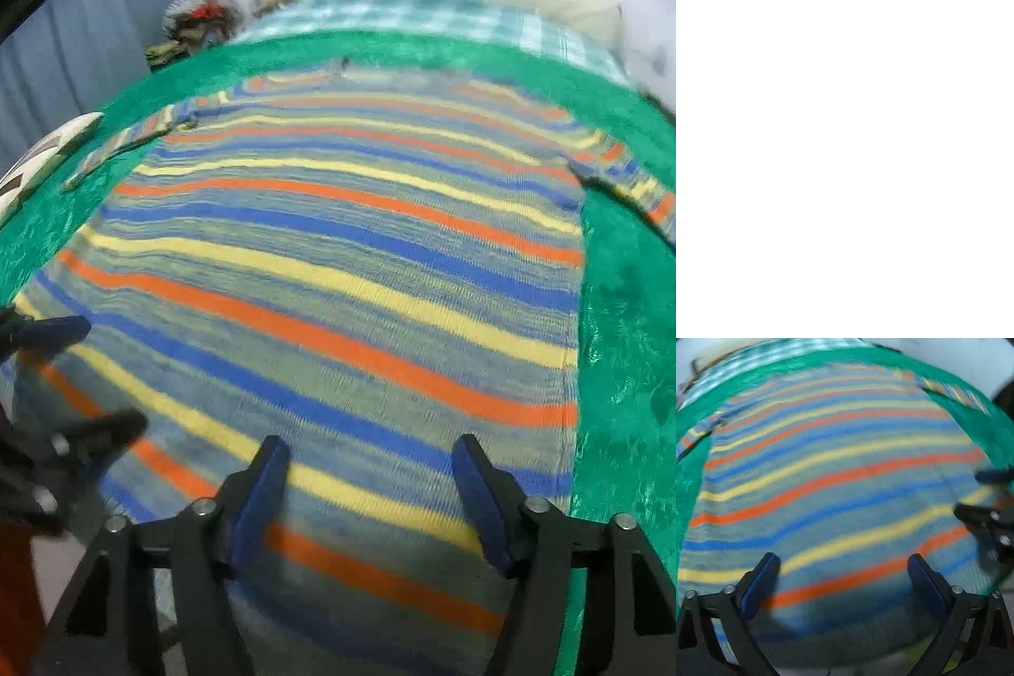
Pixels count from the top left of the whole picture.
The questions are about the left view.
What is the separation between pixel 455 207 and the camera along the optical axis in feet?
0.511

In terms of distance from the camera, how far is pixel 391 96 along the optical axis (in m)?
0.239

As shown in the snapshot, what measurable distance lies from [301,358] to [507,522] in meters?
0.092

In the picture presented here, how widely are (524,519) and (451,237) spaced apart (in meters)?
0.126

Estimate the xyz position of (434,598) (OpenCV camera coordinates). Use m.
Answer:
(0.031, 0.088, 0.080)

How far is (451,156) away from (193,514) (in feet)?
0.746

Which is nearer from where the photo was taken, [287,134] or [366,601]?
[366,601]

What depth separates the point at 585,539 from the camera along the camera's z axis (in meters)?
0.053

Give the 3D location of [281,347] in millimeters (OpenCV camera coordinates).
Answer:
(-23, 4, 129)

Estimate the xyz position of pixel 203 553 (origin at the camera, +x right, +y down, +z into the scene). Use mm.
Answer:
(-32, 48, 58)

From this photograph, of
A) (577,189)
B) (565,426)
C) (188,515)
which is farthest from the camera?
(577,189)

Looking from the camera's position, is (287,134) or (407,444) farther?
(287,134)

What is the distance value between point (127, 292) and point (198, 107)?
290mm

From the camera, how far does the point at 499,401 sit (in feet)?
0.358

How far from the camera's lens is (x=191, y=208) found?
0.605 feet

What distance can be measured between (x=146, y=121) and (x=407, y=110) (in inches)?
14.78

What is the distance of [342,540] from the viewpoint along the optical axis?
94 millimetres

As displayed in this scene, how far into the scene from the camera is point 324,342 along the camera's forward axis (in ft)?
0.418

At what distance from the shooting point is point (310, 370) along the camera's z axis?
4.84 inches

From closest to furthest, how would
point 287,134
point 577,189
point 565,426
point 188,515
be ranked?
point 188,515
point 565,426
point 577,189
point 287,134

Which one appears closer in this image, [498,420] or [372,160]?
[498,420]

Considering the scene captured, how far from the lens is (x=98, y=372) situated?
0.444 feet

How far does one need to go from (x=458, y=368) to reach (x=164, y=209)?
0.681ft
